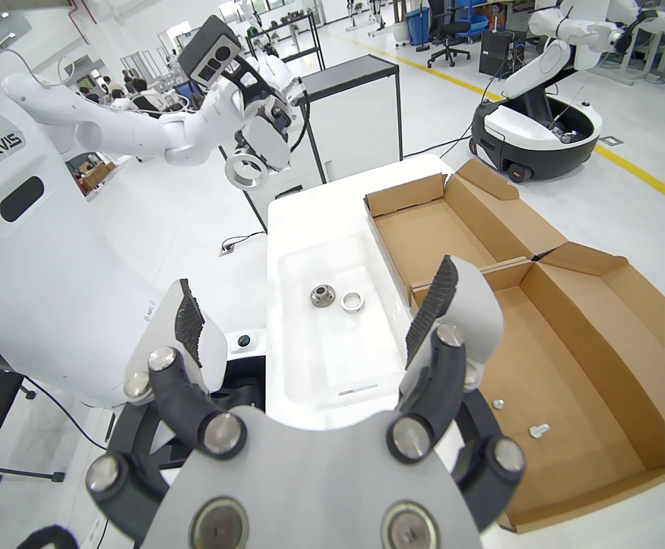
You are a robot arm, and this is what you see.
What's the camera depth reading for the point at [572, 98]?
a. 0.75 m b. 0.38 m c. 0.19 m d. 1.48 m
d
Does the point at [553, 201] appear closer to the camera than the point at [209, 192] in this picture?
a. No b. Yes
b
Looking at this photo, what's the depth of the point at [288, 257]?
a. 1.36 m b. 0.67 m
b
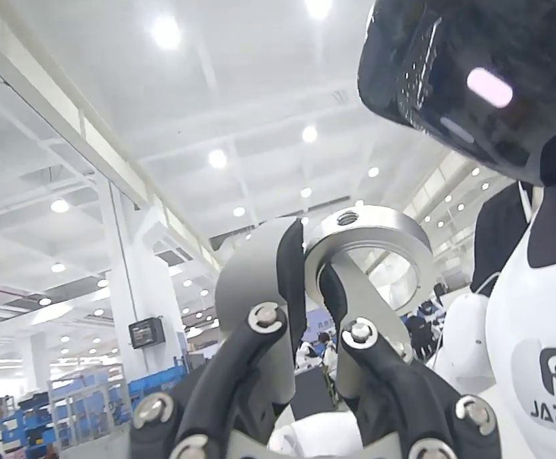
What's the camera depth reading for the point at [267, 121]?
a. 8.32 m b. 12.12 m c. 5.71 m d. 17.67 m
c
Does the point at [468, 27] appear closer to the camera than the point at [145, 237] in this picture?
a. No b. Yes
b
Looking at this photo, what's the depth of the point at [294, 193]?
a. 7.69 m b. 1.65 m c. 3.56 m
a
